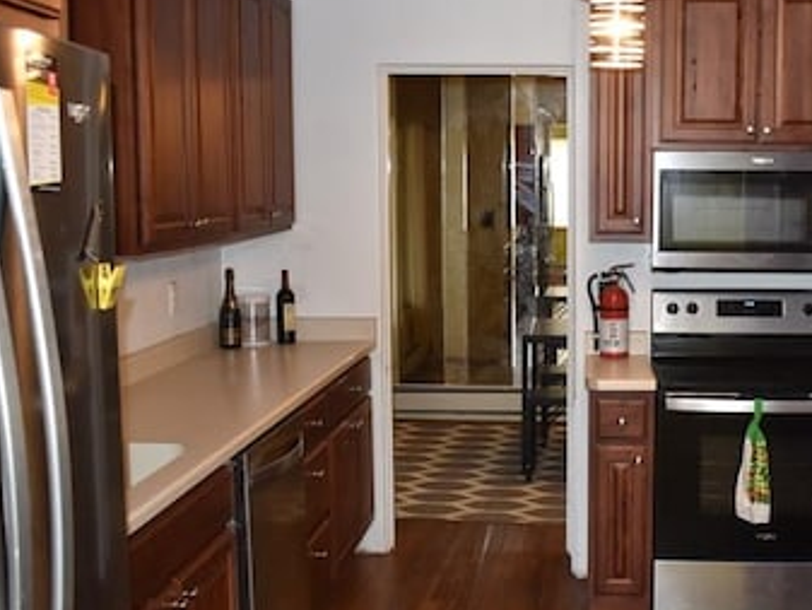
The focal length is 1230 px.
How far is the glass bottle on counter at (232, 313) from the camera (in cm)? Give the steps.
Edge pixels: (231, 267), (230, 349)
Real size ≈ 31.3 cm
Size in the image = √((231 − 230)² + (349 − 267)²) = 82 px
Distance from the camera = focal length × real size ÷ size in the image = 1230 × 31.3 ÷ 82 = 469.5 cm
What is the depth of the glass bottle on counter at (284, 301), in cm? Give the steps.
Edge pixels: (286, 268), (285, 344)
Real size ≈ 29.7 cm
Size in the image = √((286 − 285)² + (344 − 268)²) = 76 px
Distance from the camera = focal length × real size ÷ size in the image = 1230 × 29.7 ÷ 76 = 480.7 cm
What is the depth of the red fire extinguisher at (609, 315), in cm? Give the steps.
Edge pixels: (609, 266), (613, 356)
Real size ≈ 33.1 cm
Size in the image = √((613 − 609)² + (356 − 266)²) = 90 px
Distance from the camera = focal length × real size ÷ size in the image = 1230 × 33.1 ÷ 90 = 452.4 cm
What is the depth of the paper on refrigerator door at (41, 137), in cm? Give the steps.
Edge pixels: (40, 76), (44, 188)
Real size ≈ 14.4 cm
Size in the image = √((44 − 40)² + (188 − 76)²) = 112 px
Distance from the camera = focal length × real size ÷ size in the image = 1230 × 14.4 ÷ 112 = 158.1 cm
